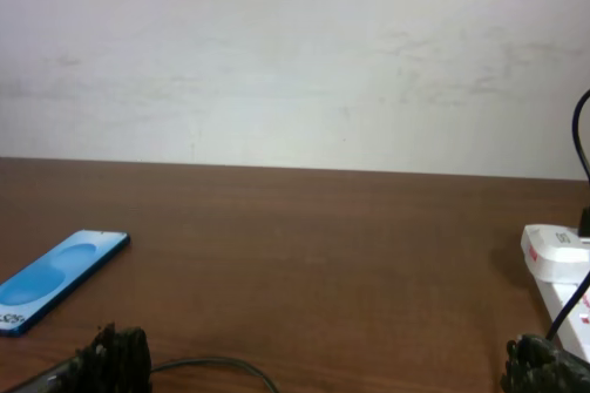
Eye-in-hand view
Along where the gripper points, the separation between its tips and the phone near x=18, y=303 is 21 centimetres.
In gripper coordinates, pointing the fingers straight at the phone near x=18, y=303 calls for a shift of 30 centimetres to the left and 15 centimetres down.
